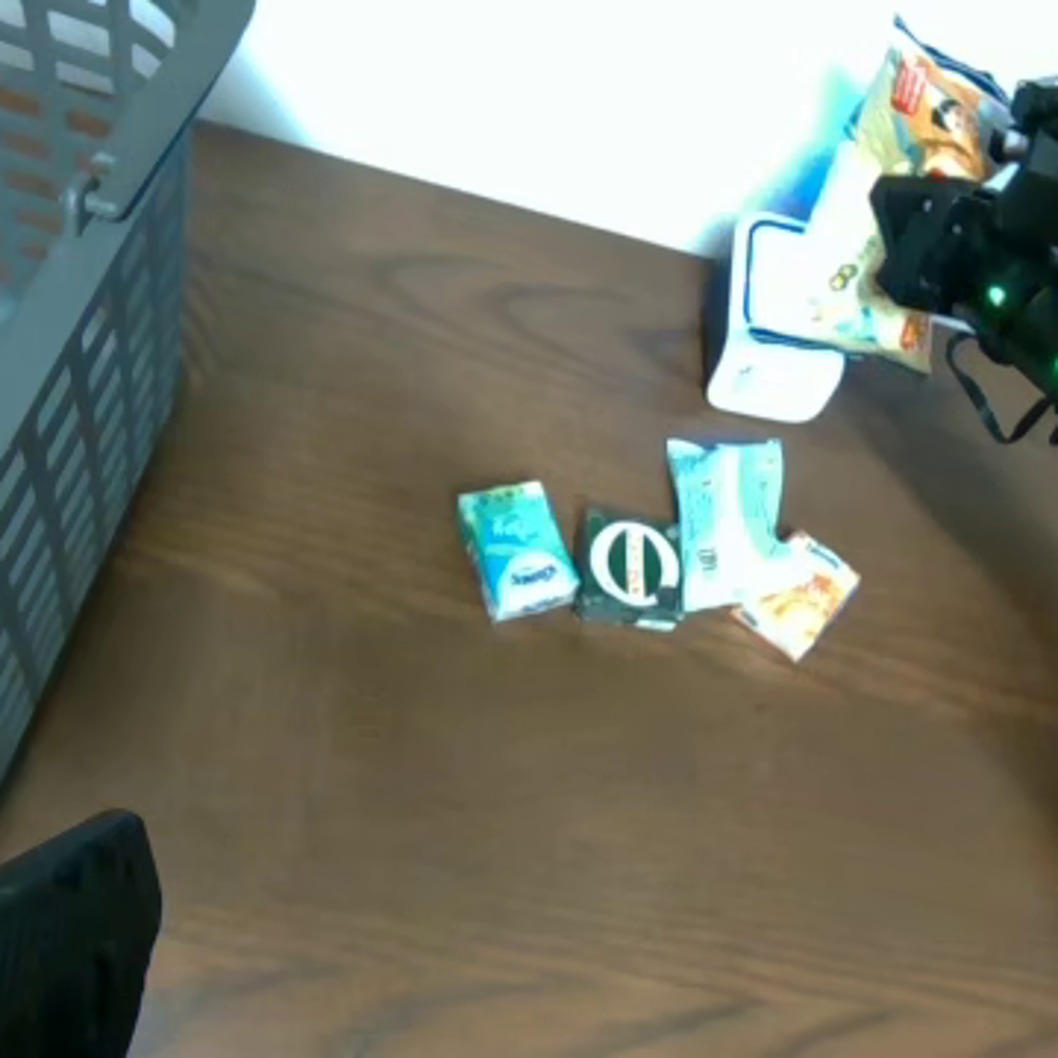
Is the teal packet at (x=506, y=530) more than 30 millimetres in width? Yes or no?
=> Yes.
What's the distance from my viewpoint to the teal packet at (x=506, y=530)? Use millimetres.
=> I'd say 556 millimetres.
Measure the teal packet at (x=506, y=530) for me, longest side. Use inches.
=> Roughly 3.0 inches at its longest.
